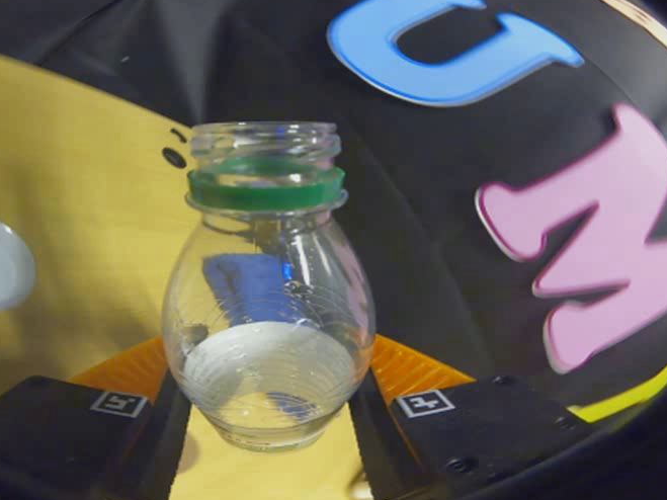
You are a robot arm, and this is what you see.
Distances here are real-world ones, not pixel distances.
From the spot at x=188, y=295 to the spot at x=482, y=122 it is 39.9 centimeters.
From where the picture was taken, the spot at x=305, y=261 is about 8.4 centimeters away.
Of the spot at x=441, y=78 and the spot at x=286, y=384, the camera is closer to the spot at x=286, y=384.
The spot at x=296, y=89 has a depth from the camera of 44.7 centimeters.
